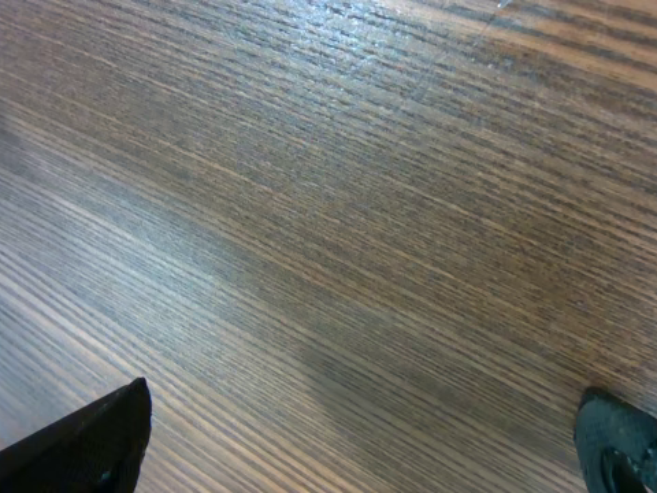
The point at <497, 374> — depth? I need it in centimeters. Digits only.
9.9
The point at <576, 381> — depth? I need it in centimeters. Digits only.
9.1
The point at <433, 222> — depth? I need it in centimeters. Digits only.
9.4
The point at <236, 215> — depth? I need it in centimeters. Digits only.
11.9
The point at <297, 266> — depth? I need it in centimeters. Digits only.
11.5
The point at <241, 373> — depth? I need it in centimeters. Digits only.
13.9
